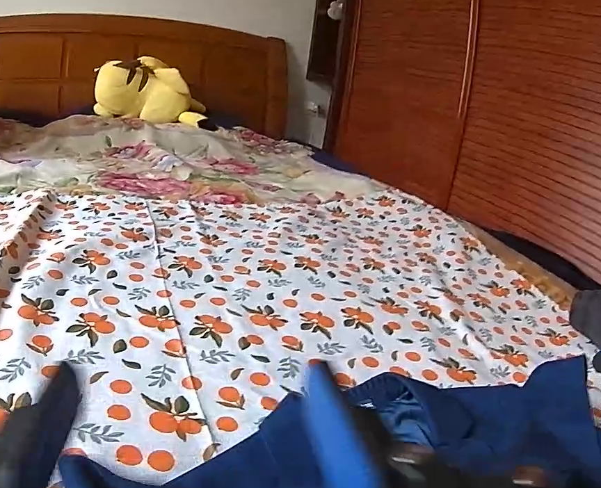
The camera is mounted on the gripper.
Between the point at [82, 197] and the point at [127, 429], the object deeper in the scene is the point at [82, 197].
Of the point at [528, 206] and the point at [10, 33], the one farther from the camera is the point at [10, 33].
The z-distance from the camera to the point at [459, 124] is 1.192 metres.
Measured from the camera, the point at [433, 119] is 1.287 metres away.
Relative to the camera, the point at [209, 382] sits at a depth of 0.363 metres.
